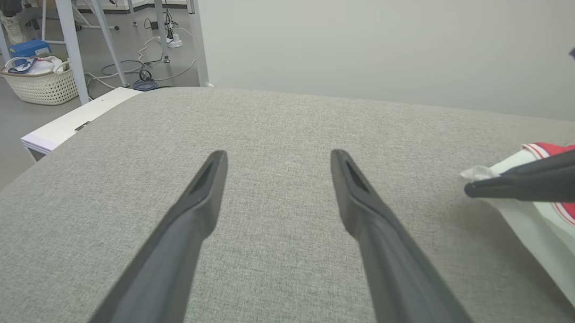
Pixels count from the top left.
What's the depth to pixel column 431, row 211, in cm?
I'd estimate 23.1 cm.
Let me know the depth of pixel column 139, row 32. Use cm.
Around 191.7 cm.
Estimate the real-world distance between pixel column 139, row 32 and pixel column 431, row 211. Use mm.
2400 mm
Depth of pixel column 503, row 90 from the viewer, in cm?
Maybe 59.8 cm.
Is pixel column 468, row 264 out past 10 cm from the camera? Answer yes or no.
Yes
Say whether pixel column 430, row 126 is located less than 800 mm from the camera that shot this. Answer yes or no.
Yes
